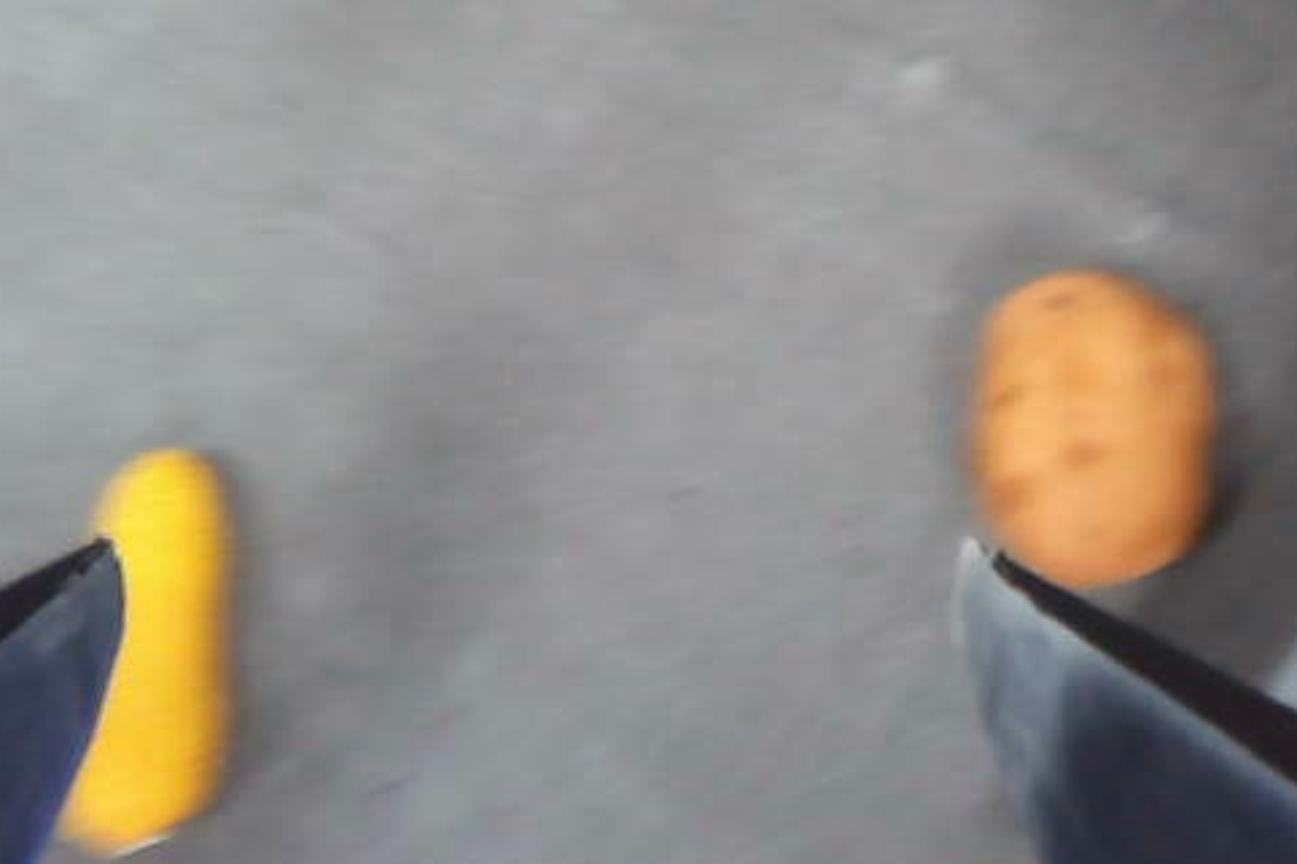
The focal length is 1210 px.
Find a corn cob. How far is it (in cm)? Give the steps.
Position in the image: (160, 644)
Opposite edges: (138, 847), (181, 451)
Size in the image = √((181 − 138)² + (847 − 451)²) = 398 px
Real size ≈ 13.7 cm
Depth = focal length × real size ÷ size in the image = 1210 × 13.7 ÷ 398 = 41.7 cm
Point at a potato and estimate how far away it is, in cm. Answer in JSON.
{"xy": [1093, 426], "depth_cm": 33.2}
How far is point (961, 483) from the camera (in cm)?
38.2
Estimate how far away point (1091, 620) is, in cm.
11.4
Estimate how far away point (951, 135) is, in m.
0.428
